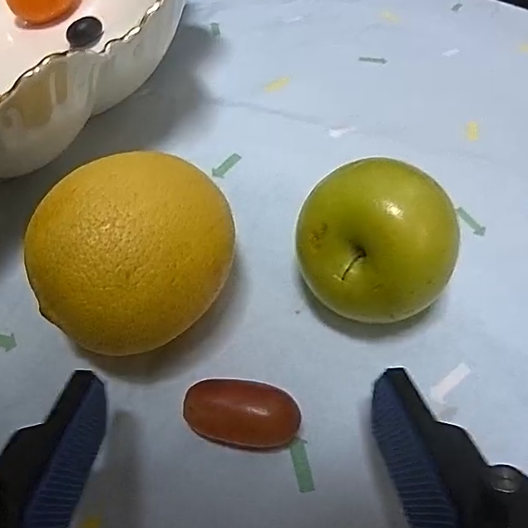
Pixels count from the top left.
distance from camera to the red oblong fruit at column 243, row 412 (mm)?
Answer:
123 mm
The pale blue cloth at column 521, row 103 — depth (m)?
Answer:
0.230 m
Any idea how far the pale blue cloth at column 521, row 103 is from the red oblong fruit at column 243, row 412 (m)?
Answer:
0.214 m
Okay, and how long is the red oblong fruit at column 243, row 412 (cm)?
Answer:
3.1 cm
